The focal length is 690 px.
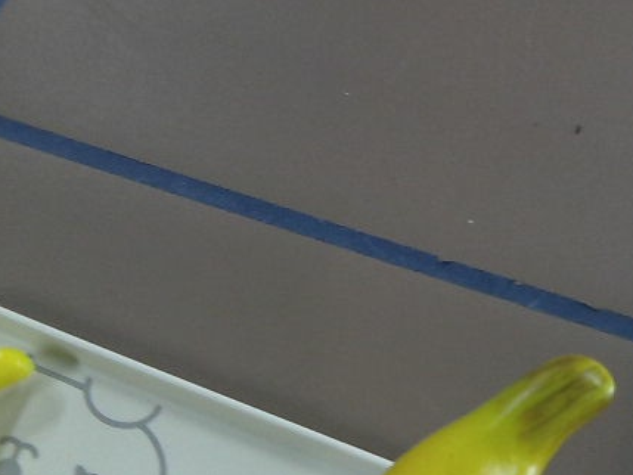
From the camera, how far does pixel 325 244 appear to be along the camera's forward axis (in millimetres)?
291

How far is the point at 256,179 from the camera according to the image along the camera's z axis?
30.4 cm

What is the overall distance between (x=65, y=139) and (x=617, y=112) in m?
0.25

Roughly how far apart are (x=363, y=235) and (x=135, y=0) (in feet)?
0.53

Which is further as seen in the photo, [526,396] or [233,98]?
[233,98]

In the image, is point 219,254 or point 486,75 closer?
point 219,254

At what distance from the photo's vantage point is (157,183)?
12.01 inches

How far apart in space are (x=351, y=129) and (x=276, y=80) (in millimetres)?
43

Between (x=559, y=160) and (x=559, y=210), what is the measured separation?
0.03 m

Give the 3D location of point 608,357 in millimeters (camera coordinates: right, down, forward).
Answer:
(118, 48, 267)

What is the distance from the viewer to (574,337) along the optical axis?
10.67 inches

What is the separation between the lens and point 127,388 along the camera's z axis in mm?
268

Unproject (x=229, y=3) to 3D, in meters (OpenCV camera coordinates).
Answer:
(-0.041, -0.111, 0.340)

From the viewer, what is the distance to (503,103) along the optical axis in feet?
1.03

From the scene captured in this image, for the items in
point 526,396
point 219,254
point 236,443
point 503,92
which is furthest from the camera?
point 503,92

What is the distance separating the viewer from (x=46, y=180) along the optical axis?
1.008ft

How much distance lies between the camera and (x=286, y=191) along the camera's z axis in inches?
11.86

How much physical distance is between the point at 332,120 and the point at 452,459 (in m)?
0.20

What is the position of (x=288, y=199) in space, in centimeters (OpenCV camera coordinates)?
(-1.2, -1.6, 30.0)

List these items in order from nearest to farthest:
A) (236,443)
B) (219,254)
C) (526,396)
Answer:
(526,396) < (236,443) < (219,254)

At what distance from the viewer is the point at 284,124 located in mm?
314

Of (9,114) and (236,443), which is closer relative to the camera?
(236,443)

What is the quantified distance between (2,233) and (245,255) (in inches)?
4.00
